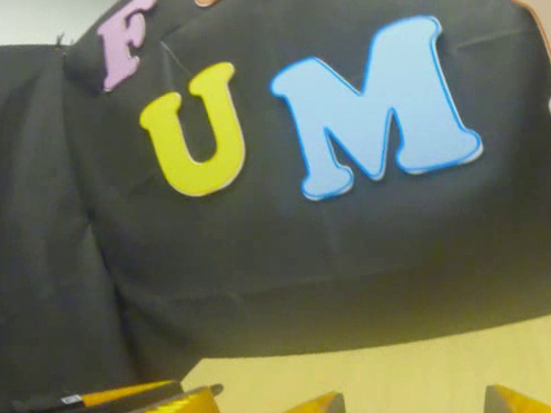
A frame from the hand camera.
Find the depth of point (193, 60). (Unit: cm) 76.8cm
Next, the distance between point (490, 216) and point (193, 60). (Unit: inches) 29.3in
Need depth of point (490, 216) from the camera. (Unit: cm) 53.7cm
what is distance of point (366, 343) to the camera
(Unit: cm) 71.0cm
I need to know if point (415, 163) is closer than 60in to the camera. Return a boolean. true
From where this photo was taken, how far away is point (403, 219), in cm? 61.6cm
